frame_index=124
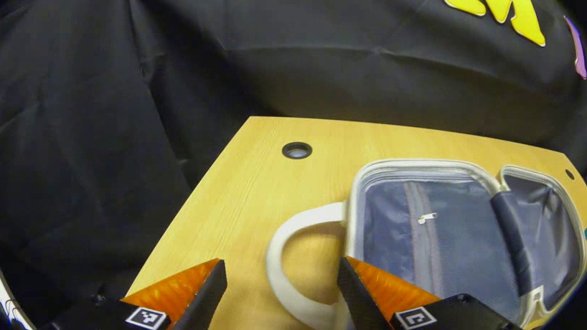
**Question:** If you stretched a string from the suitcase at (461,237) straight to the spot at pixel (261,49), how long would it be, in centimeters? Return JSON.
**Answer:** {"answer_cm": 44.5}

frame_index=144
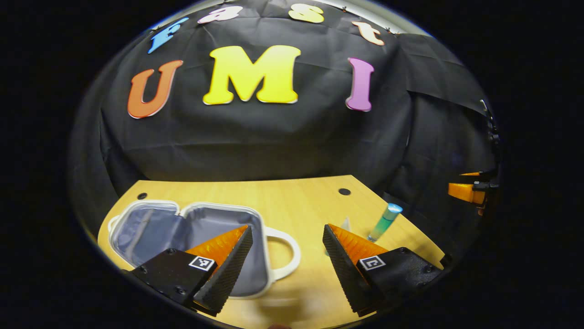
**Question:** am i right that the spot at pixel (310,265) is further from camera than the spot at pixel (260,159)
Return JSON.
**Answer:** {"answer": false}

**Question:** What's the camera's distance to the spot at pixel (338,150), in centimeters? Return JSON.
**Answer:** {"answer_cm": 59.0}

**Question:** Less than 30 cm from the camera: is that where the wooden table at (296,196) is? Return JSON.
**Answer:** {"answer": false}

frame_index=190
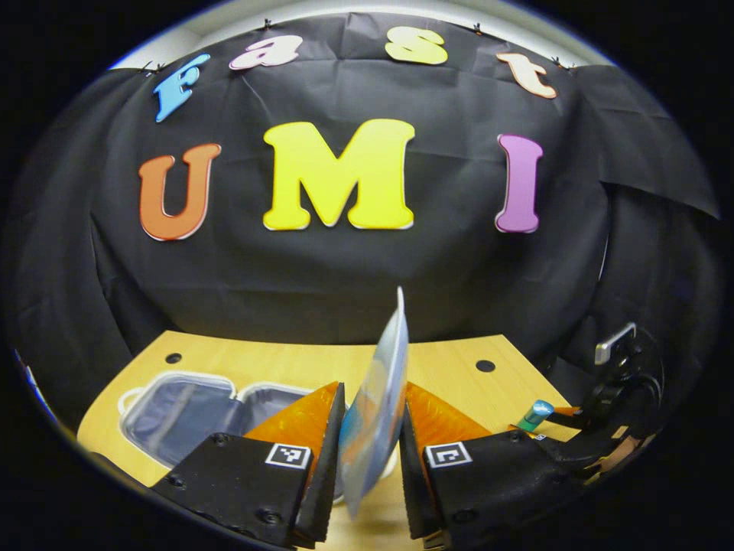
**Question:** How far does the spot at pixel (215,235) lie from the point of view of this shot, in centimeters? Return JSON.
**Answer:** {"answer_cm": 48.5}

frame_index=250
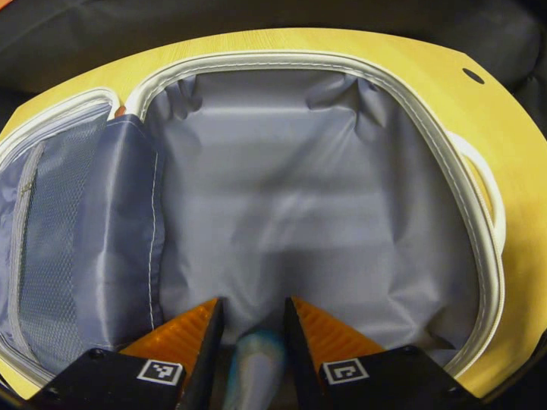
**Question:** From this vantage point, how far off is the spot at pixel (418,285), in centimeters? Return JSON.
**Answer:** {"answer_cm": 13.6}

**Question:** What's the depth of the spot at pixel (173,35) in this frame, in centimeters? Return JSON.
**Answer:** {"answer_cm": 26.1}

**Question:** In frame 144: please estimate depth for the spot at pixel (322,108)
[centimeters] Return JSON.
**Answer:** {"answer_cm": 49.5}

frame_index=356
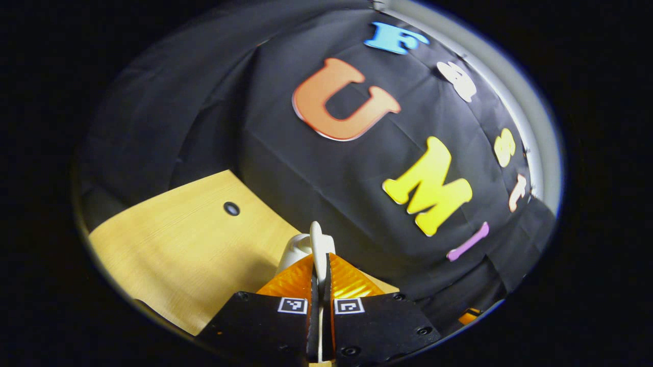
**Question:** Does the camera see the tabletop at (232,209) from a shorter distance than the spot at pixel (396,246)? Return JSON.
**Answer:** {"answer": true}

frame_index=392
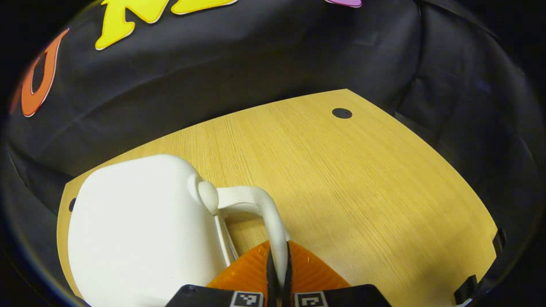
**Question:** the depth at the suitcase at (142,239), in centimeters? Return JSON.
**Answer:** {"answer_cm": 11.7}

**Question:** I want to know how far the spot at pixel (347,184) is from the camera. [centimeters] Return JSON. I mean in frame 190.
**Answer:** {"answer_cm": 47.3}

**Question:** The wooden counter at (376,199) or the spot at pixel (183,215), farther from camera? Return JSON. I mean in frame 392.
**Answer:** {"answer": "wooden counter at (376,199)"}

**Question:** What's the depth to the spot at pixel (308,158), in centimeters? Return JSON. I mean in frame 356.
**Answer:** {"answer_cm": 45.0}

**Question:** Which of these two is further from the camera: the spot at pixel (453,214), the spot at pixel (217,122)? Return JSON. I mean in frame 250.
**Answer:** {"answer": "spot at pixel (217,122)"}

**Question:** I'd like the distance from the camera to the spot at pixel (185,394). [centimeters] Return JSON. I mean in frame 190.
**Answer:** {"answer_cm": 30.0}

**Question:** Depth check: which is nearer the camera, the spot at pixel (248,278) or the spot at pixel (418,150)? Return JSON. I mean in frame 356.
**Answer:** {"answer": "spot at pixel (248,278)"}

